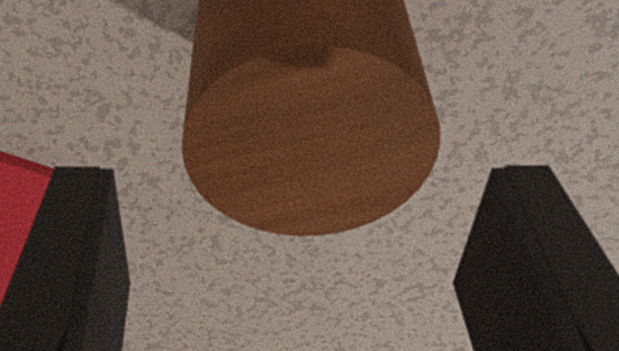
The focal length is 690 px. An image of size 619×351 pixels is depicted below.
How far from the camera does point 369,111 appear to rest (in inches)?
4.77

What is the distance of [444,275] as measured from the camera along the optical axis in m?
0.242

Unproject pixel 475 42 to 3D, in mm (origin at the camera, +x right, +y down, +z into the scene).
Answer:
(40, -33, 176)

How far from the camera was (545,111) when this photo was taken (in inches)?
7.59

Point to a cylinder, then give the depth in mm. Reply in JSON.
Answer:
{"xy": [305, 79], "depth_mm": 115}

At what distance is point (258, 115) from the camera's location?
12.0cm

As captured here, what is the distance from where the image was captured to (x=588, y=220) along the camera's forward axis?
8.87 inches

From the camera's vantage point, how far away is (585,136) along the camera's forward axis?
0.657 ft

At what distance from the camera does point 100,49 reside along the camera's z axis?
0.556ft

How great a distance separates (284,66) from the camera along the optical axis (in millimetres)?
113
